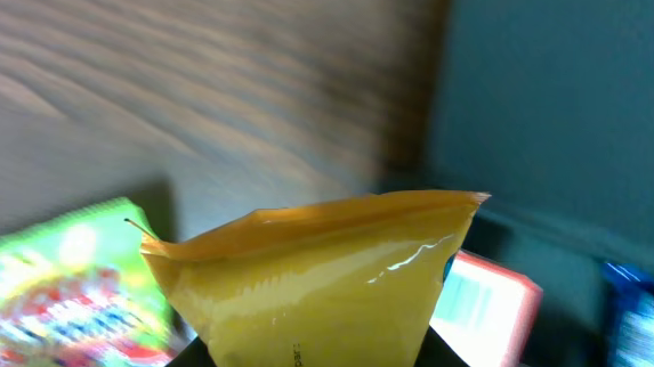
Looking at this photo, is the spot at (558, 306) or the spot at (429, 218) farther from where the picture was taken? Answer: Looks like the spot at (558, 306).
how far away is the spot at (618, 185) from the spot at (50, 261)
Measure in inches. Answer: Around 12.1 inches, point to point.
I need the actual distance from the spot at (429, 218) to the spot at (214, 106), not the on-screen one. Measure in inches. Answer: The distance is about 6.3 inches.
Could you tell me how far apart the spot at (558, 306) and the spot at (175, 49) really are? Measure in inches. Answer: Just about 10.2 inches.
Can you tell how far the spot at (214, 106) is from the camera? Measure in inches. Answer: I'd say 7.9 inches.
